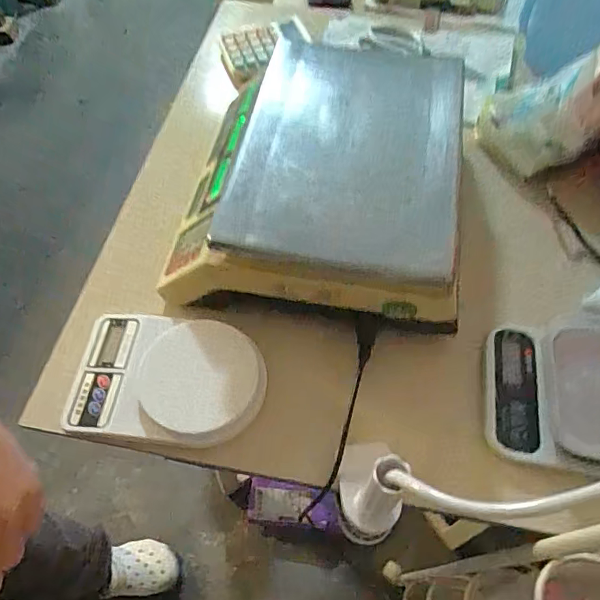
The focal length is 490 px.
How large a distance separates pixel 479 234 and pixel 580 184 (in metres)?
0.125

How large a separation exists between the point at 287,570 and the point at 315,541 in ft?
0.295

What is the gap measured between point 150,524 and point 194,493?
0.122 m

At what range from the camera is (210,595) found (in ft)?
3.492

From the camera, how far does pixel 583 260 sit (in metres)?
0.588

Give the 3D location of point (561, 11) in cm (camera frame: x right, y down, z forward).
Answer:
(42.3, -46.5, 82.5)

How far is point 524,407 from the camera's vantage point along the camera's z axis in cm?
47.9

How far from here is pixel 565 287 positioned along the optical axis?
0.585 metres

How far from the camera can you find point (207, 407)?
0.455 meters

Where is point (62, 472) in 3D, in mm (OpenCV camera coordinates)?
(-563, 409, 1129)

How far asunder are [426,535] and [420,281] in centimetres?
80.0

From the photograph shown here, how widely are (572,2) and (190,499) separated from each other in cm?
121.8

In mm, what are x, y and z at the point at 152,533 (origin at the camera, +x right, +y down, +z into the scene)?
(-346, 548, 1117)

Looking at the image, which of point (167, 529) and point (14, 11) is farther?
point (14, 11)

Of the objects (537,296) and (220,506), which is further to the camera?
(220,506)

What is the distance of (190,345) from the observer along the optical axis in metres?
0.487

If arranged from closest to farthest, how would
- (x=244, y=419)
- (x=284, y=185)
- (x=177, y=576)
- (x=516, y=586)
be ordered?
(x=244, y=419) < (x=284, y=185) < (x=516, y=586) < (x=177, y=576)

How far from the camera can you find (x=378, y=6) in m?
0.899

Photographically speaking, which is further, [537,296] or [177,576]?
[177,576]

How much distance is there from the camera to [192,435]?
0.449 metres

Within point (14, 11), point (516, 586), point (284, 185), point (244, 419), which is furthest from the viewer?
point (14, 11)

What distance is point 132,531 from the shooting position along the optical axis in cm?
111.8

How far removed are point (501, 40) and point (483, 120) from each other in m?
0.253
